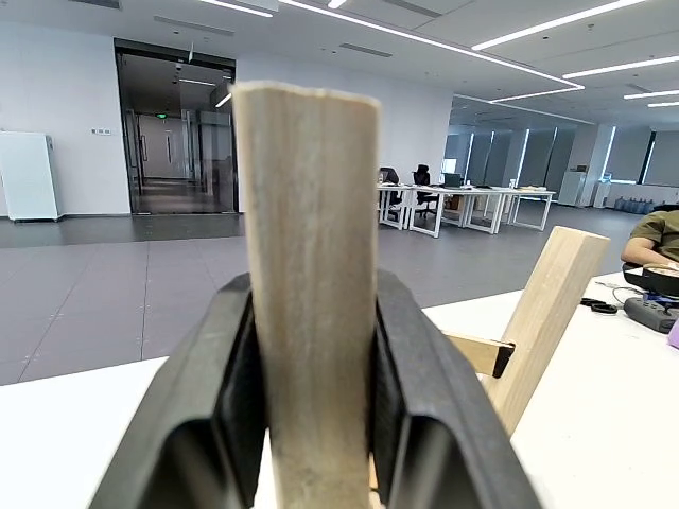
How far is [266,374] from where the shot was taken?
0.220ft

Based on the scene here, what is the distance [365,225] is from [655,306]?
0.862 metres

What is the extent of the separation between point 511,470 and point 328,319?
3.6cm

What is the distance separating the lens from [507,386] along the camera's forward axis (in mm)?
203

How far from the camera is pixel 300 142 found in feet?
0.183

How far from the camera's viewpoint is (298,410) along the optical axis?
7.0 cm

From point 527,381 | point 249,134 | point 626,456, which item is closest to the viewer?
point 249,134

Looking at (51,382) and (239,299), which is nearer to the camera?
(239,299)

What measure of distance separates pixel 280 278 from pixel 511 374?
0.199 meters

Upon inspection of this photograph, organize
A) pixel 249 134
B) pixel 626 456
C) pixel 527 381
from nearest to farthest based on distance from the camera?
1. pixel 249 134
2. pixel 527 381
3. pixel 626 456

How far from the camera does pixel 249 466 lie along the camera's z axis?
66 mm

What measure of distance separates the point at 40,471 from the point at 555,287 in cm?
39.5

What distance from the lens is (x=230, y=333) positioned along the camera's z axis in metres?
0.062

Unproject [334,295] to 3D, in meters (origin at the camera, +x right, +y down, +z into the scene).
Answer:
(0.000, 0.005, 0.061)

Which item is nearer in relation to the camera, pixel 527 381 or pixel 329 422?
pixel 329 422

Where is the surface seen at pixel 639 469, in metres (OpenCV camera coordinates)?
(0.284, 0.189, 0.295)

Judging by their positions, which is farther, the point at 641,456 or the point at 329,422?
the point at 641,456

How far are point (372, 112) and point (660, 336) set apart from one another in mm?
798

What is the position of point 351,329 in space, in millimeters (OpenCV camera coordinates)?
(3, 12, 63)

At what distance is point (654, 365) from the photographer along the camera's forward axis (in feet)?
1.577

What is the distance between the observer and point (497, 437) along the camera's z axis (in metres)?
0.049

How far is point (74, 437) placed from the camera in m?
0.280
